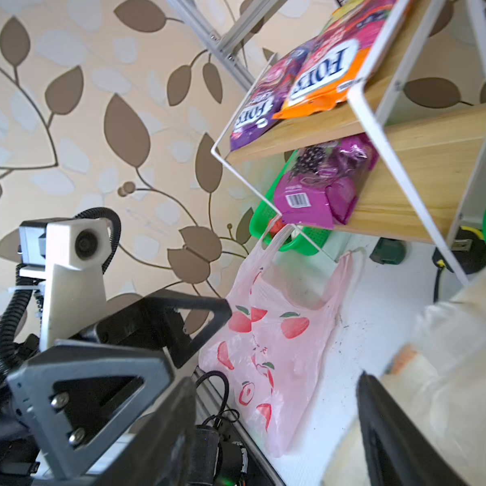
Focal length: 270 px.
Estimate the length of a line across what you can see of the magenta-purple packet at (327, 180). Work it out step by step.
Actual size: about 11.9 cm
Edge pixels: (294, 164), (357, 194)
Size in pixels = sqrt((357 - 294)^2 + (194 - 164)^2) = 70 px
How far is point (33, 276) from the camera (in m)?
0.18
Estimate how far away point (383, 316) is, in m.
0.48
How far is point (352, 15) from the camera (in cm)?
25.4
